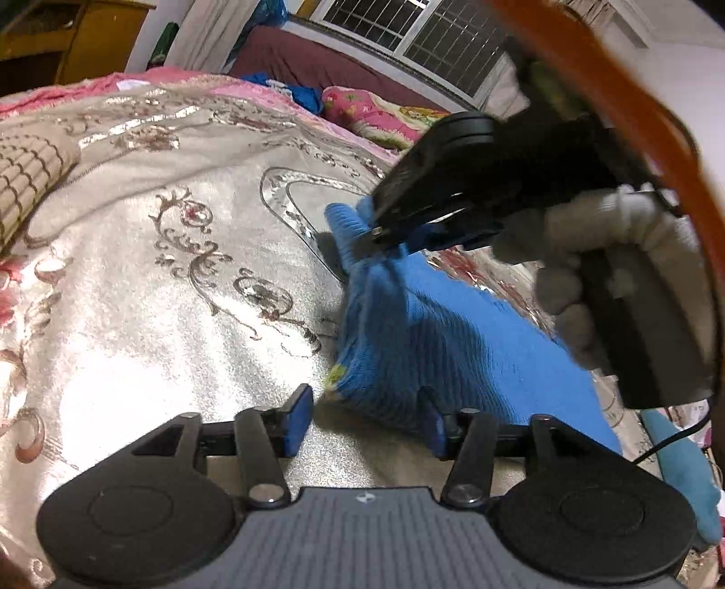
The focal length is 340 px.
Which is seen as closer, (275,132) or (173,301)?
(173,301)

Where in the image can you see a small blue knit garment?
(458,344)

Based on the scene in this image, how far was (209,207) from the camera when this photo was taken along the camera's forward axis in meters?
0.242

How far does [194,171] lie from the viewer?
0.278m

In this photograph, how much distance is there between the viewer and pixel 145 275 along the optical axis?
0.531ft

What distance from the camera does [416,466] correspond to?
162 millimetres

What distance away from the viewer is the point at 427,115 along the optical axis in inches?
68.13

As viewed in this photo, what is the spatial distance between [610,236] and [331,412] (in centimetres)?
14.7

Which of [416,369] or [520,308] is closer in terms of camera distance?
[416,369]

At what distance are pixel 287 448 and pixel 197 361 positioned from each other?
7.6 centimetres

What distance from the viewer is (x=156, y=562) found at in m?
0.035

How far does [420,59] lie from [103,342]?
2.544m

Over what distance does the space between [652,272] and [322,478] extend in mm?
160

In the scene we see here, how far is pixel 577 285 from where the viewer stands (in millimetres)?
121

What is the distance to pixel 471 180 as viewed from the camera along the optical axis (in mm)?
123

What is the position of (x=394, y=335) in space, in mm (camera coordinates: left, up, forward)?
(-17, -12, 191)

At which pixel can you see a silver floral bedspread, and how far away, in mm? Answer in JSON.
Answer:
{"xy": [181, 281], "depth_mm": 171}

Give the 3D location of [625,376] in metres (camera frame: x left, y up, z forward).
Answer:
(-0.105, -0.025, 0.105)

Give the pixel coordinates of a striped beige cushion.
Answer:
(27, 181)

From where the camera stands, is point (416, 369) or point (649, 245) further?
point (416, 369)
